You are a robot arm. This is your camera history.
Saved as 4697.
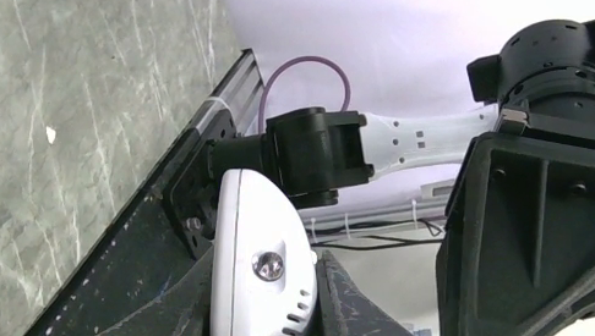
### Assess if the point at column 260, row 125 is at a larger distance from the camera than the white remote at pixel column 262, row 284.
yes

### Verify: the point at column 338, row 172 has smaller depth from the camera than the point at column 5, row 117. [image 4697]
no

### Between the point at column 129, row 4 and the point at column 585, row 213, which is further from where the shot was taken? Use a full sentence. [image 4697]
Between the point at column 585, row 213 and the point at column 129, row 4, the object deeper in the scene is the point at column 129, row 4.

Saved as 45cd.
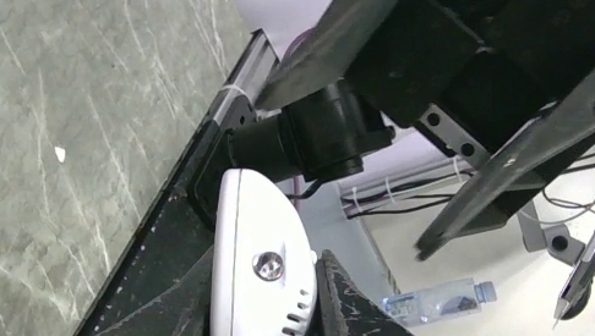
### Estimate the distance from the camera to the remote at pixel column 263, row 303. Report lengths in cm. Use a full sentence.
The estimated depth of the remote at pixel column 263, row 303 from the camera is 9.0 centimeters.

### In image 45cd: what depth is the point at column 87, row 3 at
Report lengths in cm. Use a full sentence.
In camera coordinates, the point at column 87, row 3 has a depth of 39.8 centimeters.

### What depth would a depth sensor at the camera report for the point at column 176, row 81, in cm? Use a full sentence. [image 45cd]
The camera sees the point at column 176, row 81 at a depth of 48.3 centimeters.

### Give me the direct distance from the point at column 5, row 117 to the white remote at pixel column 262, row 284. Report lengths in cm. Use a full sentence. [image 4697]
The point at column 5, row 117 and the white remote at pixel column 262, row 284 are 24.5 centimeters apart.

